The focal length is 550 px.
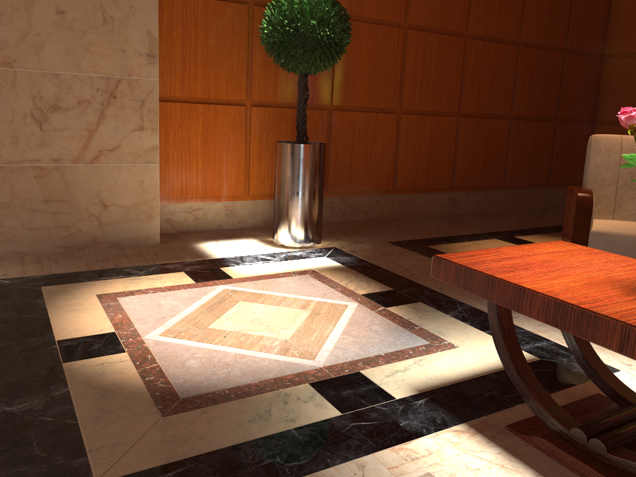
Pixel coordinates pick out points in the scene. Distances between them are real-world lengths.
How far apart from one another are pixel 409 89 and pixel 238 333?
11.8ft

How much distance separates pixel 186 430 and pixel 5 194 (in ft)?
8.24

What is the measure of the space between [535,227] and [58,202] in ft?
14.2

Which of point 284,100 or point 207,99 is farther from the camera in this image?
point 284,100

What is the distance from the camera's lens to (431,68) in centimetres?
549

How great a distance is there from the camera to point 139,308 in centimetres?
279

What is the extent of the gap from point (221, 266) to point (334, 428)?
1.96 m

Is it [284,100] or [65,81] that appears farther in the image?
[284,100]

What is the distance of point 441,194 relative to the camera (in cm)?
592

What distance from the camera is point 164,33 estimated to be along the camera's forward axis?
4.15 metres

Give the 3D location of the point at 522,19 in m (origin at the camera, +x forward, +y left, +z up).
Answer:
(6.03, -2.24, 2.16)

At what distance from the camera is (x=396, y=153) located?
5.49 metres

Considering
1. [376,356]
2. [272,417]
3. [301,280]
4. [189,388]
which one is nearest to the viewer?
[272,417]

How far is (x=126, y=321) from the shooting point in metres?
2.62

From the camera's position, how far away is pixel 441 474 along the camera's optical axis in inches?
63.1

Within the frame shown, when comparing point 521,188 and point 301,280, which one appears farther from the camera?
point 521,188

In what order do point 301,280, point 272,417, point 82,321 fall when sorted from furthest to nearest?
point 301,280 > point 82,321 > point 272,417

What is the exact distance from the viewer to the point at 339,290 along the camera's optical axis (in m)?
3.23

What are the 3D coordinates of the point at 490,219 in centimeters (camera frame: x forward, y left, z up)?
(581, -182, -3)

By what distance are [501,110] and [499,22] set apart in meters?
0.93

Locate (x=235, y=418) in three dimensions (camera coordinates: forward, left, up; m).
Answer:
(1.84, 0.28, -0.68)

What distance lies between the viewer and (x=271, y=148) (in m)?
4.77

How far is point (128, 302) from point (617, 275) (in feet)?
7.38
